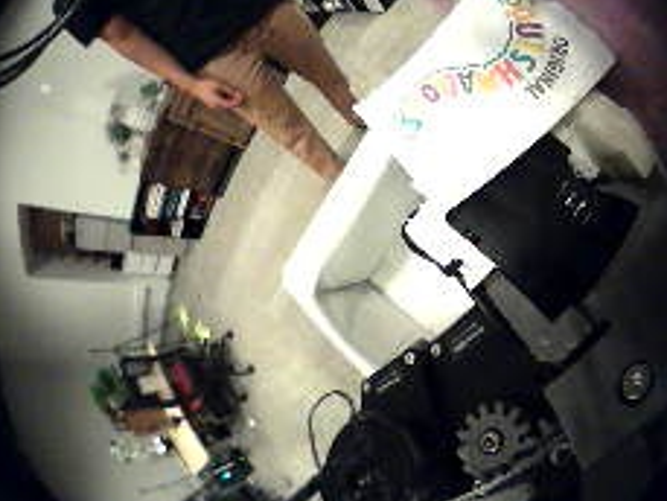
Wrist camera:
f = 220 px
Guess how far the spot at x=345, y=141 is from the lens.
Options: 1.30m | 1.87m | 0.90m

1.30m

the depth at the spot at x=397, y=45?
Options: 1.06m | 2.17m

1.06m

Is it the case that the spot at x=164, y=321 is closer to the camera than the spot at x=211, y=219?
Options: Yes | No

No

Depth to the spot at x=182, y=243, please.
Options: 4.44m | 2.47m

2.47m

